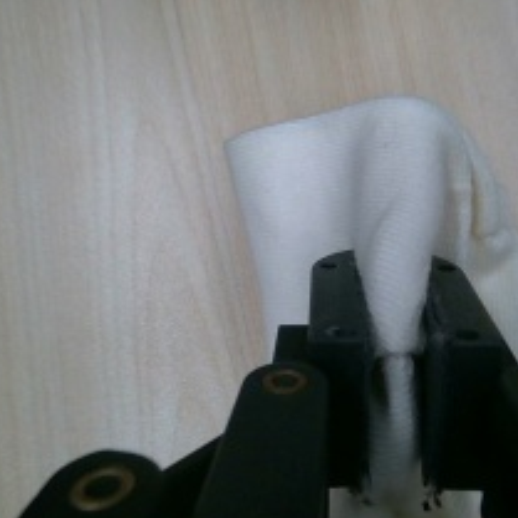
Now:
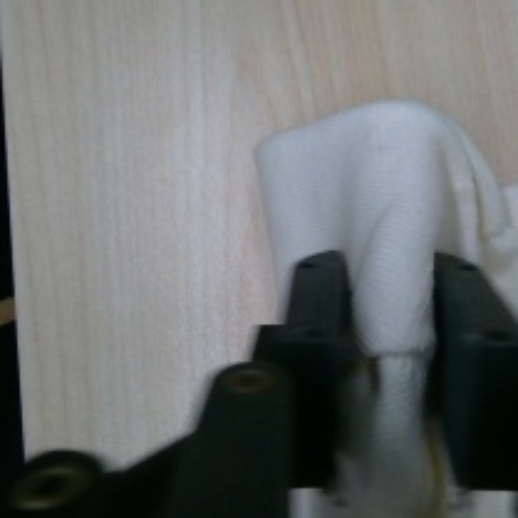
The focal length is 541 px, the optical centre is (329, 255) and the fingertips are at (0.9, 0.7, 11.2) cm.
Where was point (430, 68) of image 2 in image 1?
[299, 93]
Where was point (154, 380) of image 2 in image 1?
[74, 399]
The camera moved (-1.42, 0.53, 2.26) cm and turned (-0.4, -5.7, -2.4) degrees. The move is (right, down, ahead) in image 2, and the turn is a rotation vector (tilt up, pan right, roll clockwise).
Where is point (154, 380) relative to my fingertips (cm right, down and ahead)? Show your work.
Same point in image 1: (74, 399)
Lens distortion: small, but there's too little parallax to triangulate reliably
Estimated depth ~ 13.5 cm
Right of the camera = (x - centre x) * depth / focal length = (154 - 329) * 13.5 / 541 = -4.4 cm
Down from the camera = (y - centre y) * depth / focal length = (380 - 255) * 13.5 / 541 = 3.1 cm
Offset = (right, down, depth) - fingertips = (-4.4, 3.1, 13.5) - (0.9, 0.7, 11.2) = (-5.3, 2.4, 2.3) cm
Is that point where the fingertips would close? no
